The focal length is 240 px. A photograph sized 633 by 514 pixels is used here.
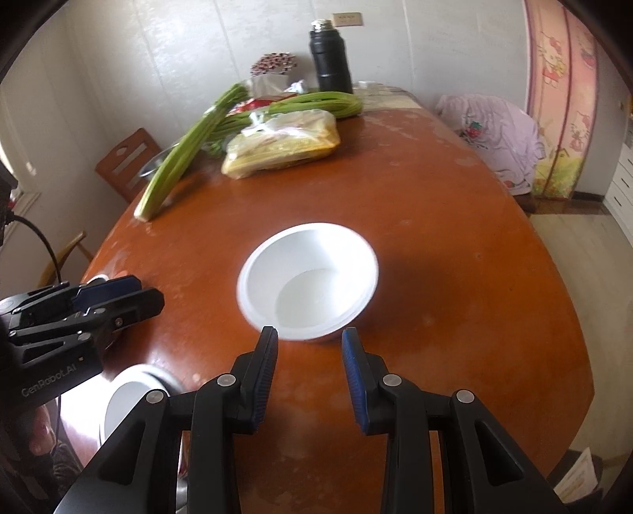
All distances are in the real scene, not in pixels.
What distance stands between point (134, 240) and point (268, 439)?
1.428ft

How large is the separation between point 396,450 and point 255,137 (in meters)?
0.469

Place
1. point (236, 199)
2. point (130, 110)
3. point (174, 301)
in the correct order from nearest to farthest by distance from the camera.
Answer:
point (174, 301) < point (236, 199) < point (130, 110)

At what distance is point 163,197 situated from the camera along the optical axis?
0.422 m

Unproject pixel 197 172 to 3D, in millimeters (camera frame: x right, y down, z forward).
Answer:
(-272, -232, 500)

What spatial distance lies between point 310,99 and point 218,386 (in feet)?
2.044

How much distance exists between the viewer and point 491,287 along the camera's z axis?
19.5cm

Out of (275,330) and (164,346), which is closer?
(275,330)

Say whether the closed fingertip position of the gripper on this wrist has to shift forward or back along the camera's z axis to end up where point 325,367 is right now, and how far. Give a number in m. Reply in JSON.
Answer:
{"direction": "forward", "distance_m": 0.059}

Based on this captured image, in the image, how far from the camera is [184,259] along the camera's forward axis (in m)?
0.311

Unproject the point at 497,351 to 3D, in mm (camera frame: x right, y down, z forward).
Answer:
(161, 70, 158)

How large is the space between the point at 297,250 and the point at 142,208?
38.0 cm

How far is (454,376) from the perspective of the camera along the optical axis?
6.22 inches

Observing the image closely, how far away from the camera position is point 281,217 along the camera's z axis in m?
0.318

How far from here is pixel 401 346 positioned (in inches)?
7.30

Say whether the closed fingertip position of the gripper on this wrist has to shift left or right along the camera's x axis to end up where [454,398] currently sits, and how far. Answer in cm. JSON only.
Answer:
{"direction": "right", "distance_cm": 4.7}

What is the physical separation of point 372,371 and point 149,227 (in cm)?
48.0

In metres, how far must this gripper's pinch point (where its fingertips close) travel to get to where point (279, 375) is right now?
0.085

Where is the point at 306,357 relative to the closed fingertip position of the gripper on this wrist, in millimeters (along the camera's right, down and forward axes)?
(-6, 37, 68)

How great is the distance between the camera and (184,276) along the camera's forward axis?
29.0cm

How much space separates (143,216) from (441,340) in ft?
1.722

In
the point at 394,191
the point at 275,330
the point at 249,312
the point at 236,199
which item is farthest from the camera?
the point at 236,199

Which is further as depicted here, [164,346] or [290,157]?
[290,157]

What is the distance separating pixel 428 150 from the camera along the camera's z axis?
14.59 inches

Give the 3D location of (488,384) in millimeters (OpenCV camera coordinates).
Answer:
(144, 93, 144)

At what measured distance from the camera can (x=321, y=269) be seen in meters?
0.228

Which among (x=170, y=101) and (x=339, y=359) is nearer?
(x=339, y=359)
